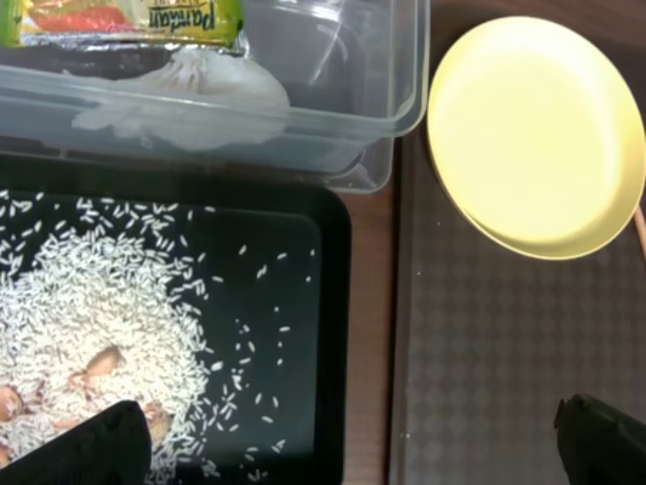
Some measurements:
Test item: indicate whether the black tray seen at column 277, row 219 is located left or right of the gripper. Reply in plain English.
Confirmed: left.
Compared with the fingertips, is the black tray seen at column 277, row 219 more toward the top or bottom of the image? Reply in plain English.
The black tray seen at column 277, row 219 is closer to the top edge than the fingertips.
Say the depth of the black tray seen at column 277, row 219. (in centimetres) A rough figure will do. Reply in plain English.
30 centimeters or so.
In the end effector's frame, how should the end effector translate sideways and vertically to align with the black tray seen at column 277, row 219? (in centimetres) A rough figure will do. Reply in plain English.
Move the gripper 5 centimeters left and 4 centimeters down.
